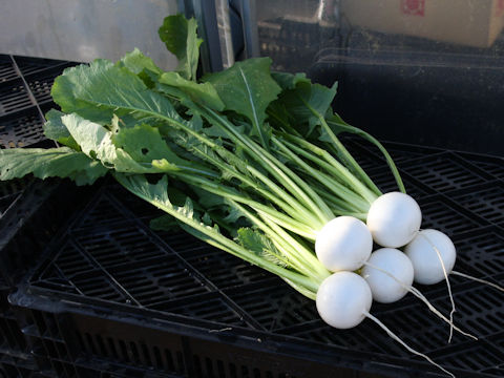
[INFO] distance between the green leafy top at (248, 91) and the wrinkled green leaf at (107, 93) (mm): 159
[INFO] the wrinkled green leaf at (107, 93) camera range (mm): 1020
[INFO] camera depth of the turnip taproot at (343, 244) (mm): 875
